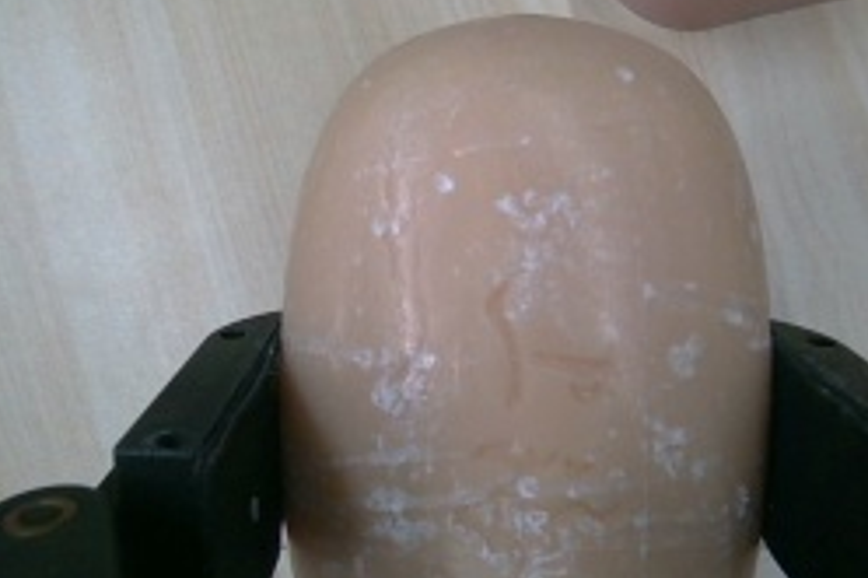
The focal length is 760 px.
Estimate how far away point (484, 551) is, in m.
0.072
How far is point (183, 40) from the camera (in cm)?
17.5
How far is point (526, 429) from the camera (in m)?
0.072
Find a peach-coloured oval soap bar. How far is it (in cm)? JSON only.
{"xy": [526, 341], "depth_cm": 7.2}
